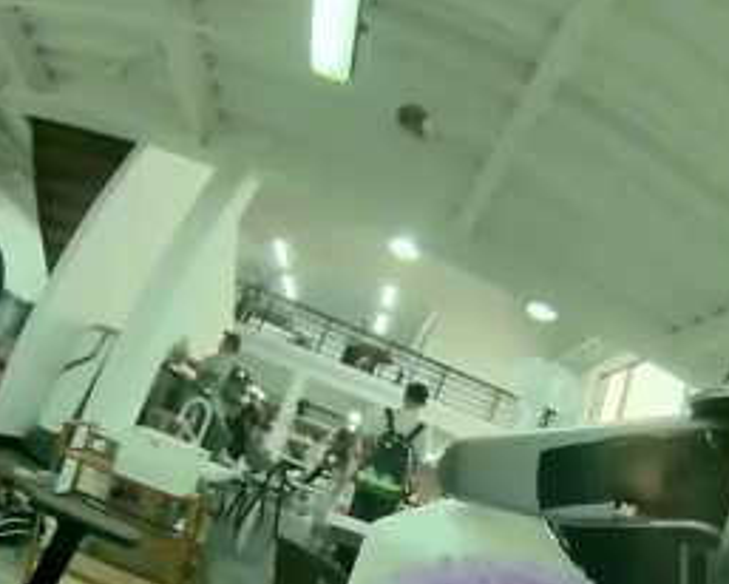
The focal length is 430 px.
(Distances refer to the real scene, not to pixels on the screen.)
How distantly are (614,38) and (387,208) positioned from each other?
177.4 cm

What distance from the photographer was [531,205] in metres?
2.72

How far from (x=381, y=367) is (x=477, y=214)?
9.367ft

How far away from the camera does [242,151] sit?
3162mm

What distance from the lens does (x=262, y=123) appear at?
3171 millimetres

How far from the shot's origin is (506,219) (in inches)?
116.39

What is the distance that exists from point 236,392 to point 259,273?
5.759 ft

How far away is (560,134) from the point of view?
2177 millimetres

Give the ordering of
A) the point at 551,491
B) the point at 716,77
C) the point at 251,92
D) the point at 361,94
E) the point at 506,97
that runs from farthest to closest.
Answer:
the point at 251,92 > the point at 361,94 > the point at 506,97 > the point at 716,77 > the point at 551,491

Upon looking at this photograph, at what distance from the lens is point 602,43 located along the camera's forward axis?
5.494 ft

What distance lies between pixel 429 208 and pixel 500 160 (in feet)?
2.77

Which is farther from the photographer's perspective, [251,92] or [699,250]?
[251,92]

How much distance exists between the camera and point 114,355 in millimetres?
2478

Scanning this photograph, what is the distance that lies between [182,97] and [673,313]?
3750 millimetres

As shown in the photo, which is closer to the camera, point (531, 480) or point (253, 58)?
point (531, 480)

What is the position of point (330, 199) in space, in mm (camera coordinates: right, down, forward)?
(-235, -627, 3071)

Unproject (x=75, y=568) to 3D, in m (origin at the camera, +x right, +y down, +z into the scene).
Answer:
(-1.486, 1.198, 1.680)

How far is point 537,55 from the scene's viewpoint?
6.182 feet

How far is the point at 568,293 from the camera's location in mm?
3040

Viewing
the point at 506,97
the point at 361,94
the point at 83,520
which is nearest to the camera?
the point at 83,520

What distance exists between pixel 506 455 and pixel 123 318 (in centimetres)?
389.8

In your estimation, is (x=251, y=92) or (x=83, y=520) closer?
(x=83, y=520)

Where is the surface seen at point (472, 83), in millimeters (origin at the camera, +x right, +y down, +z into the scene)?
(505, -1091, 2195)
